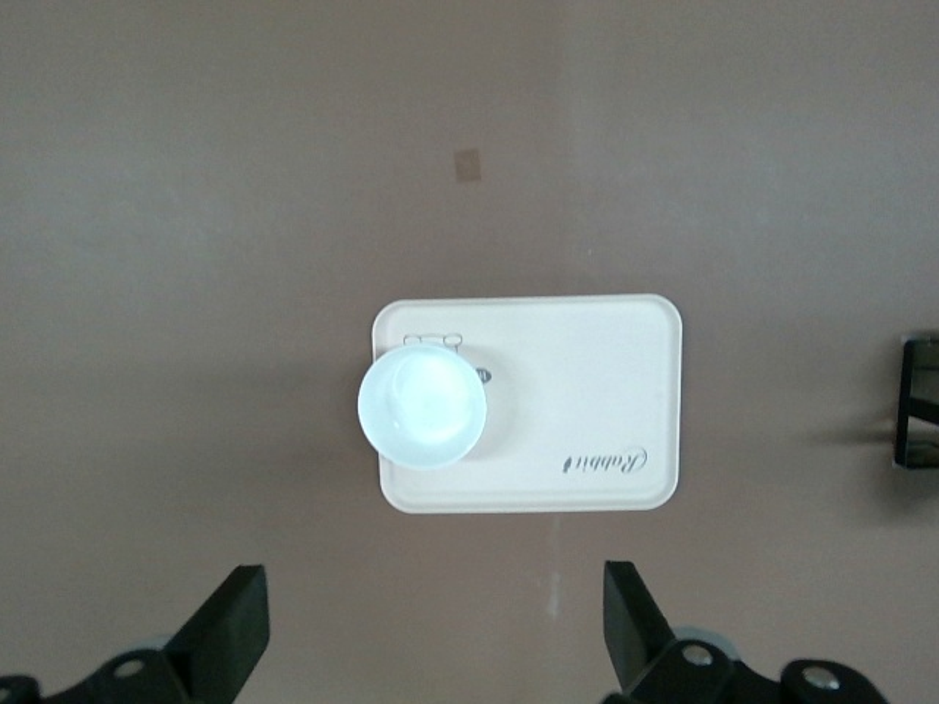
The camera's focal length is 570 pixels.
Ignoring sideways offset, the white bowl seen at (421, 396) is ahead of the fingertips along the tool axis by 40.1 cm.
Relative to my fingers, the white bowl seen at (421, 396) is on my left.
